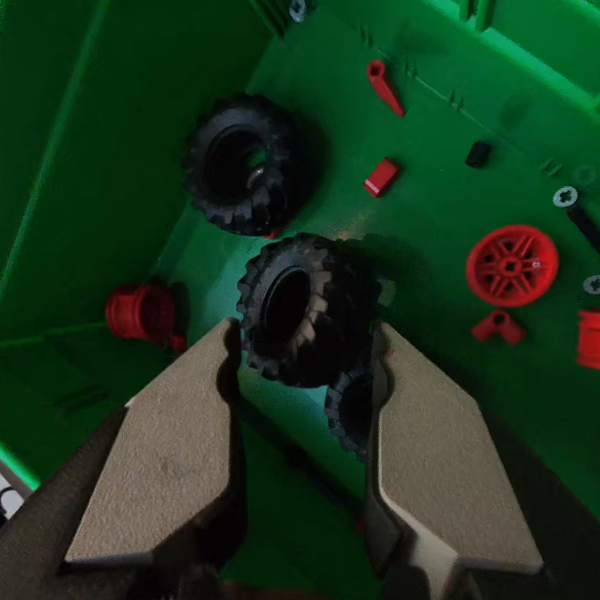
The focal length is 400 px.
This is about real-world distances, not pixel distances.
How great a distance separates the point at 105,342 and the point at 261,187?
0.120 meters

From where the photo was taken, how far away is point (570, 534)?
2.34 inches

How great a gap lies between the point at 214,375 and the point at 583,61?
0.124 meters

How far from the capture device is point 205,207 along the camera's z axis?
18.2 centimetres

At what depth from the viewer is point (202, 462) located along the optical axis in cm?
7.5

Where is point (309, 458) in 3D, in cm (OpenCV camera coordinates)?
(0.5, 8.9, 20.9)

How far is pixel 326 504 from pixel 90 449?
0.157 meters

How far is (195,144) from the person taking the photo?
0.611 feet

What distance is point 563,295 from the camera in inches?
6.55

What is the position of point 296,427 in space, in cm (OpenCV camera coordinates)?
(-0.2, 7.2, 21.0)

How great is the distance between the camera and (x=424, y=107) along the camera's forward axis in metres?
0.181

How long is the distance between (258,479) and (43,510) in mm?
138

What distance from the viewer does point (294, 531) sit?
0.174m

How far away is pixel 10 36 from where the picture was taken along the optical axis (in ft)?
0.415

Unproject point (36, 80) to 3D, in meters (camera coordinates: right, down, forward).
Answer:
(-0.082, -0.066, 0.137)

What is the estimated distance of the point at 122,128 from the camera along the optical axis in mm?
168
